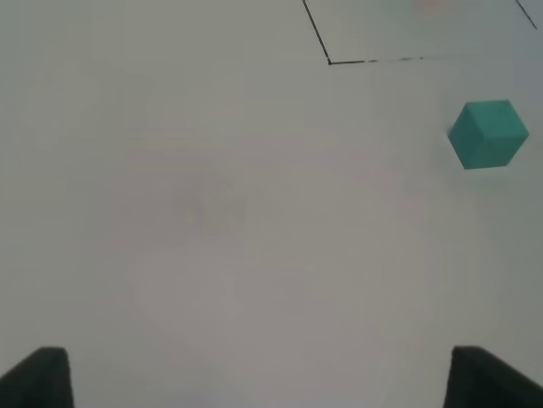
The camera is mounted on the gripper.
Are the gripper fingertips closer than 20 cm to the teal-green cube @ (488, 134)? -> no
